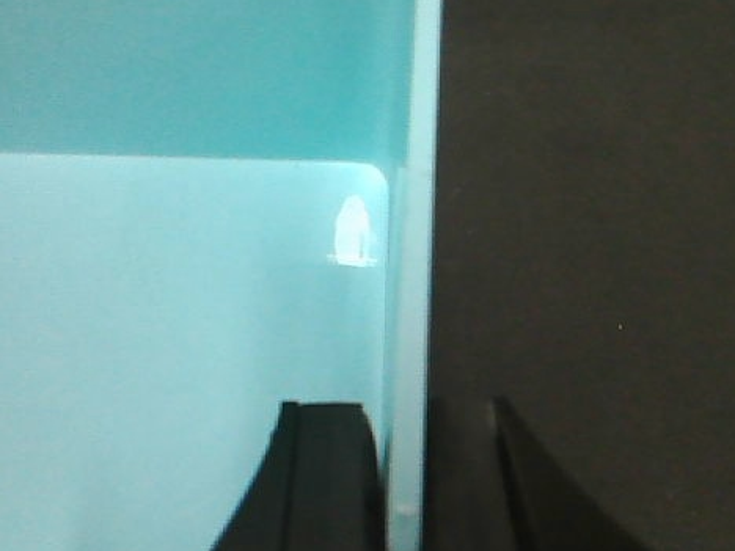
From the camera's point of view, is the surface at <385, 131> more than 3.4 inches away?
yes

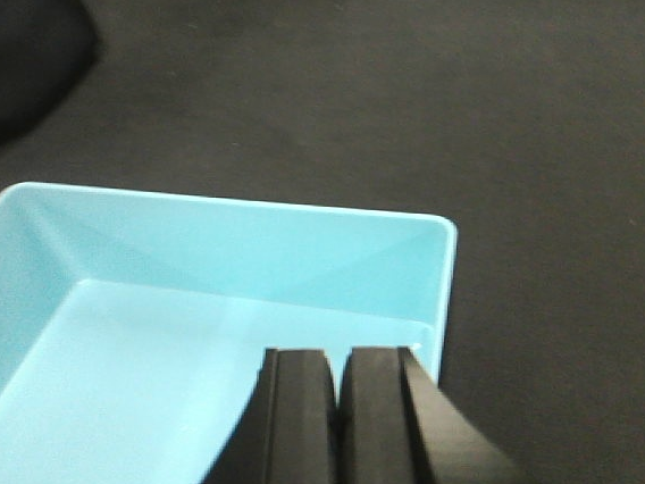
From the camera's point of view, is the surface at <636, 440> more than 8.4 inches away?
yes

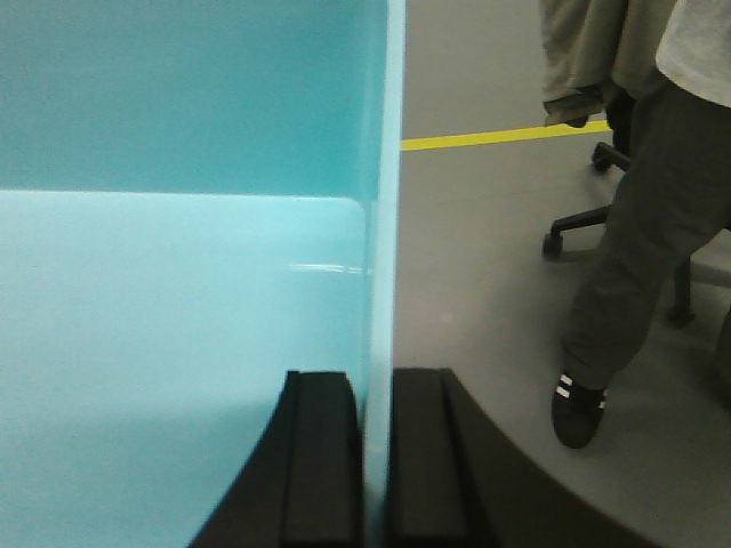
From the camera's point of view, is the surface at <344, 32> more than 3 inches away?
yes

